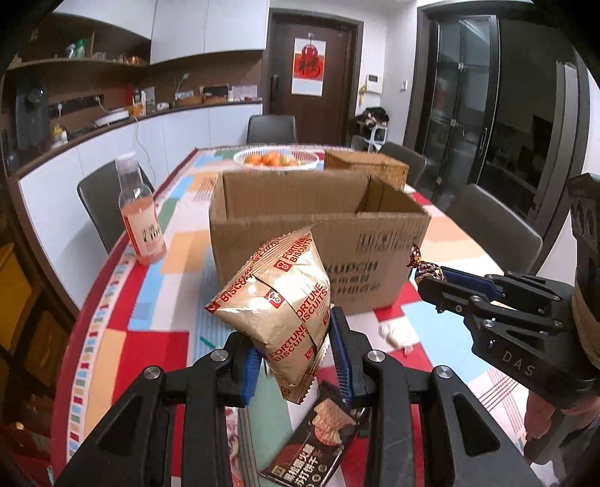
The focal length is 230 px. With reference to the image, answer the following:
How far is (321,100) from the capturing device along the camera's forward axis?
6.778 ft

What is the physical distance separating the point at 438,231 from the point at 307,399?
0.510 metres

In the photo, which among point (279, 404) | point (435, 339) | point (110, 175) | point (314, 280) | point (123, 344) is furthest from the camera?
point (110, 175)

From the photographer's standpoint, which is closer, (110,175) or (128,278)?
(128,278)

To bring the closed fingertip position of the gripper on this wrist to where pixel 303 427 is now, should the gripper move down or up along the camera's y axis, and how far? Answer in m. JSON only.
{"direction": "down", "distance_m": 0.127}

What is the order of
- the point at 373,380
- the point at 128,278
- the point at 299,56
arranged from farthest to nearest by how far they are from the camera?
the point at 299,56, the point at 128,278, the point at 373,380

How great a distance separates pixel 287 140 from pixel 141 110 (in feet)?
3.888

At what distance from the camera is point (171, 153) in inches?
66.43

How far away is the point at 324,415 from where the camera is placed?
0.597 ft

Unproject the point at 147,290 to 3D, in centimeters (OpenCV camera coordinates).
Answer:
(-23.7, 5.5, 30.6)

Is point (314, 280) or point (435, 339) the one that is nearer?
point (314, 280)

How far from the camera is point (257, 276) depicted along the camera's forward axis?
83 millimetres

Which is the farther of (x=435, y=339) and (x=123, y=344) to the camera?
(x=435, y=339)

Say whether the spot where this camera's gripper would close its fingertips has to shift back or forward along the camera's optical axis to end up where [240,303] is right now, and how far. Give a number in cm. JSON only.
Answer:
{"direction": "back", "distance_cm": 5.7}

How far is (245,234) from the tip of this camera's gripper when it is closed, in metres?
0.090

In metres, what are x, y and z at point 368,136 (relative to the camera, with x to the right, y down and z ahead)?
(0.716, -1.192, 2.015)

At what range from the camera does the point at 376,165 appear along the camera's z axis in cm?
60.8

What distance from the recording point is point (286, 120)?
62.29 inches

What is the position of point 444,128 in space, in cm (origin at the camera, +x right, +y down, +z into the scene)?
(115.8, -99.5, 134.0)

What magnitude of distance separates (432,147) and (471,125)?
48.9 cm

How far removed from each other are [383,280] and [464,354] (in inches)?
6.92

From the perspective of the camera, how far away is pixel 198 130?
1635mm

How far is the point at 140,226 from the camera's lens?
30.9 centimetres

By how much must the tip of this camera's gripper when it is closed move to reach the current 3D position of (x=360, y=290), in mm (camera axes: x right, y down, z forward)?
(75, 8, 137)

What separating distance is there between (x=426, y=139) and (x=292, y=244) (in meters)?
2.116

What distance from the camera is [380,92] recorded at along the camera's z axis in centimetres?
189.6

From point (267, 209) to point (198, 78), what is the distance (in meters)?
2.159
